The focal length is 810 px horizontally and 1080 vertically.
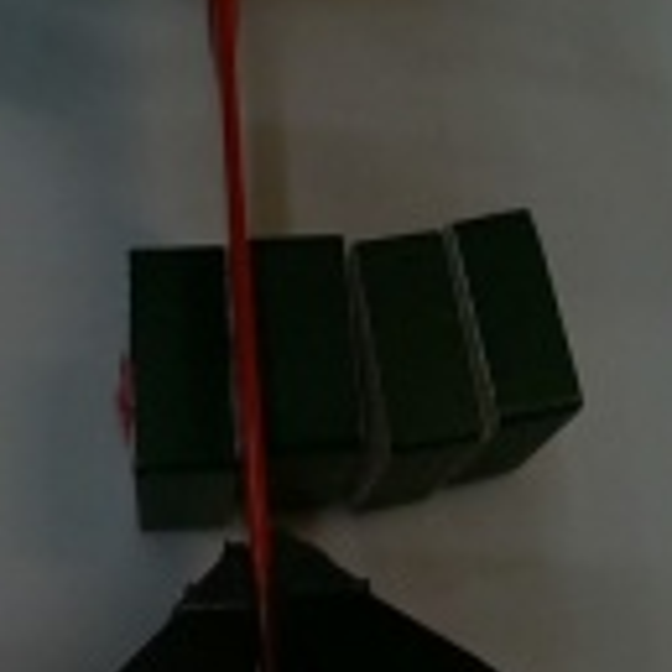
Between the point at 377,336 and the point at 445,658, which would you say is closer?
the point at 445,658

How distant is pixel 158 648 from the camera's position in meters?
0.10

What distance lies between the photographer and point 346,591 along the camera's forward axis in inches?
4.40

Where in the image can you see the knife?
[237, 169]

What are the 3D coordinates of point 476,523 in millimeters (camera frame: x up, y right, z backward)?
(-33, 33, -191)

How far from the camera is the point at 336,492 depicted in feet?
0.56

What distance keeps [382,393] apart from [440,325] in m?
0.02

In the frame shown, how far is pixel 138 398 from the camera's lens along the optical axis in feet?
0.47

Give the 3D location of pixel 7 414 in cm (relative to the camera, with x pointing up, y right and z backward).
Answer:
(-1.3, -7.4, -17.4)

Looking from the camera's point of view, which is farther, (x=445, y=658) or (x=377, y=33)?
(x=377, y=33)

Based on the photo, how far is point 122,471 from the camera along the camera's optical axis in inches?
6.92

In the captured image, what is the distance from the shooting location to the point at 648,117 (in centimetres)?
23.9

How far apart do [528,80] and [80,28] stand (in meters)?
0.12

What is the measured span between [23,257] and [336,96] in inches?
3.42

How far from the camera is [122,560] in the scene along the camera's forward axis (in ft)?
0.56

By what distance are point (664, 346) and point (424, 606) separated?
8.5 centimetres

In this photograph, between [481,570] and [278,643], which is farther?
[481,570]

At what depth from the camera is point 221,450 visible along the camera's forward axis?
0.473 ft

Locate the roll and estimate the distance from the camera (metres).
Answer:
[367,362], 0.163 metres
